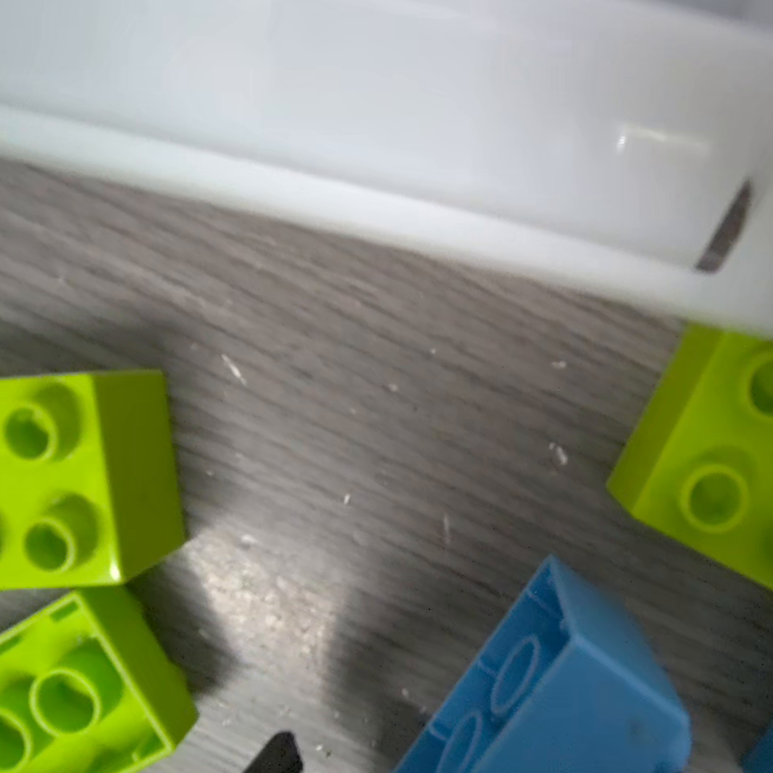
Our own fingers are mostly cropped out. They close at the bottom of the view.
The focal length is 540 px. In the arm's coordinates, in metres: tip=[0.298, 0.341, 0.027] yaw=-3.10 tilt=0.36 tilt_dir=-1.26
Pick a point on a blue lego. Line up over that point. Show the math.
Blue lego: pixel (562, 721)
Spot straight below the gripper: (457, 756)
Gap right in the picture ≈ 0.016 m
Gap up in the picture ≈ 0.018 m
Picture right, in the arm's axes = (cos(yaw), sin(yaw)) = (cos(-3.10), sin(-3.10)) = (-0.999, -0.042)
Picture up, in the arm's axes = (-sin(yaw), cos(yaw)) = (0.042, -0.999)
Move = gap right · picture right + gap up · picture up = 0.016 · (-0.999, -0.042) + 0.018 · (0.042, -0.999) = (-0.015, -0.019) m
Goal = tip + move = (0.298, 0.341) + (-0.015, -0.019) = (0.283, 0.322) m
Length of the move = √((-0.015)² + (-0.019)²) = 0.024 m
Already lined up (within 0.02 m)? 0.024 ≥ 0.02, so no
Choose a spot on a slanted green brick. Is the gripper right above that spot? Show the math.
Slanted green brick: pixel (64, 704)
Spot straight below the gripper: (457, 756)
Gap right in the picture ≈ -0.074 m
Gap up in the picture ≈ 0.005 m
Picture right, in the arm's axes = (cos(yaw), sin(yaw)) = (cos(-3.10), sin(-3.10)) = (-0.999, -0.042)
Picture up, in the arm's axes = (-sin(yaw), cos(yaw)) = (0.042, -0.999)
Move = gap right · picture right + gap up · picture up = -0.074 · (-0.999, -0.042) + 0.005 · (0.042, -0.999) = (0.074, -0.002) m
Goal = tip + move = (0.298, 0.341) + (0.074, -0.002) = (0.372, 0.339) m
Length of the move = √(0.074² + (-0.002)²) = 0.074 m
Lined up (within 0.02 m)? 0.074 ≥ 0.02, so no
